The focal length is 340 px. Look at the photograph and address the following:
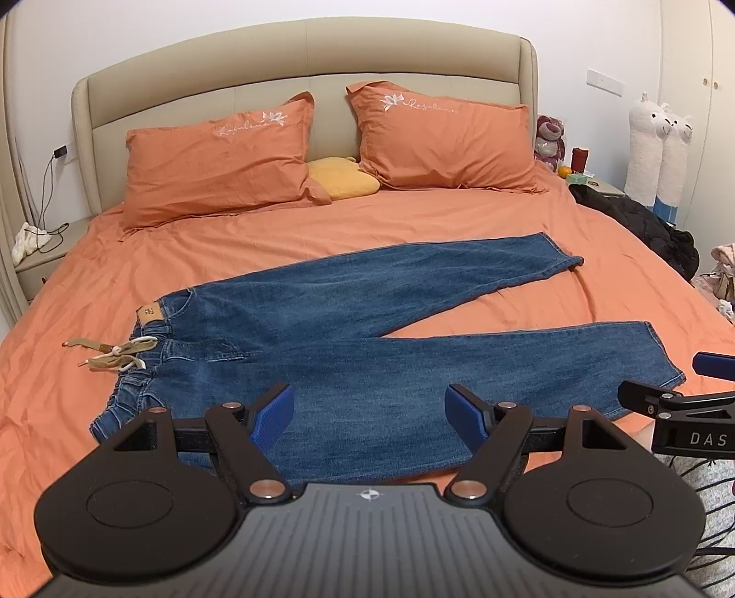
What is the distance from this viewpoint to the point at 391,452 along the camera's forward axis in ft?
1.278

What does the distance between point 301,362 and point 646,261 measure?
3.080 ft

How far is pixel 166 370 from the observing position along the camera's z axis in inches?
17.21

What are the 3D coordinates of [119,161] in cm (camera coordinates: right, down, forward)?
(-102.4, -60.2, 101.9)

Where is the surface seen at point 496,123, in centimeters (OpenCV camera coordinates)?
(46.5, -67.8, 105.8)

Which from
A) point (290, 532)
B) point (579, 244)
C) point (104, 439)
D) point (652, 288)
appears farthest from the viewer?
point (579, 244)

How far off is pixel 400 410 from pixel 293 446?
0.147m

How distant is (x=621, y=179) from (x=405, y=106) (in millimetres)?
1576

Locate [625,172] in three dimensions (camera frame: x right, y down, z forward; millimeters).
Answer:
(1611, -861, 1574)

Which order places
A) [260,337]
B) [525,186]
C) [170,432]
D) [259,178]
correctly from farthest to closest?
[525,186] > [259,178] > [260,337] > [170,432]

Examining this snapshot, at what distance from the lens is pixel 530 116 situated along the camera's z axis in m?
1.222

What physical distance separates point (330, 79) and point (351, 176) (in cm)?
44.4

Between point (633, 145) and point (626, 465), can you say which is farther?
point (633, 145)

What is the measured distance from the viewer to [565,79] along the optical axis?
1.236m

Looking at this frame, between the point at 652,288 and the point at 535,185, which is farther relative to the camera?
the point at 535,185

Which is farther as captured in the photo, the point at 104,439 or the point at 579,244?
the point at 579,244

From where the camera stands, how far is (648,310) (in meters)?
0.575

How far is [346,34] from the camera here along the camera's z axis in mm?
965

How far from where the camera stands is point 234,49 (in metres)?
0.924

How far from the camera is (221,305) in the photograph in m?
0.581

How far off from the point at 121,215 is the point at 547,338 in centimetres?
143.7

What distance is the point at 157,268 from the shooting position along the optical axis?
73.0 cm

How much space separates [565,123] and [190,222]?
178.0 cm
